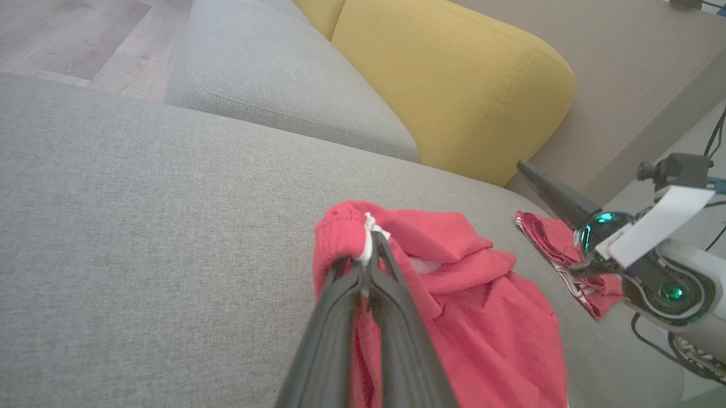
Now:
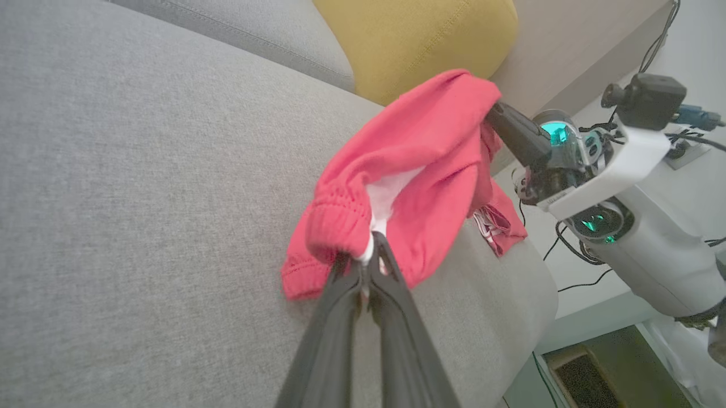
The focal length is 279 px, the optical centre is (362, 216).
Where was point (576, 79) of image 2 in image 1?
[652, 122]
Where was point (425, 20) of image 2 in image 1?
[480, 93]
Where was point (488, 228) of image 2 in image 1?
[578, 286]
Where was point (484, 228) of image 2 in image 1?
[574, 286]
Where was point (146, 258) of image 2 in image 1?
[273, 314]
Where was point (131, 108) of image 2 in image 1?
[258, 196]
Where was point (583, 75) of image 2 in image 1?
[660, 117]
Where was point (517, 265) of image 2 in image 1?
[621, 329]
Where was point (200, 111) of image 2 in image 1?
[304, 194]
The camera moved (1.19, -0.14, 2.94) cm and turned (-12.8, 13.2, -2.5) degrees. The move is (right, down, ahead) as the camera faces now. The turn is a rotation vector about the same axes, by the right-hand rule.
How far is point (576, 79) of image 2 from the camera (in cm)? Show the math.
Same point in image 1: (652, 122)
Lens distortion: too large to triangulate
Estimated depth ≈ 67.2 cm
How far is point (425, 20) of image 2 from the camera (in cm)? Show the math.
Same point in image 1: (480, 93)
Lens distortion: small
Corrected for the turn = (480, 93) rotated by (12.8, -13.2, 2.5) degrees = (426, 27)
Parallax in y = 27 - 20 = 7 px, too small to triangulate
Estimated depth ≈ 59.5 cm
